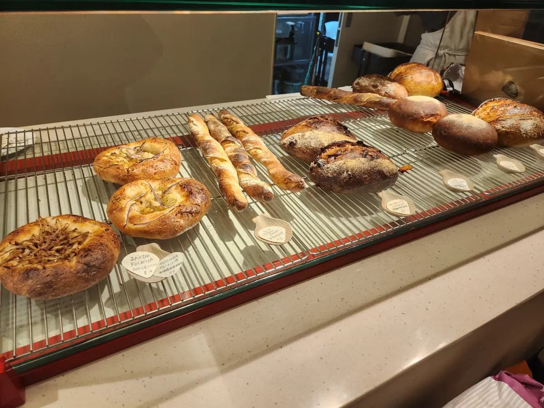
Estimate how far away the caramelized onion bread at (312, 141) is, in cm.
79.0
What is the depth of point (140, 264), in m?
0.475
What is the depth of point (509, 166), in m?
0.827
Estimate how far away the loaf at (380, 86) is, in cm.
116.1
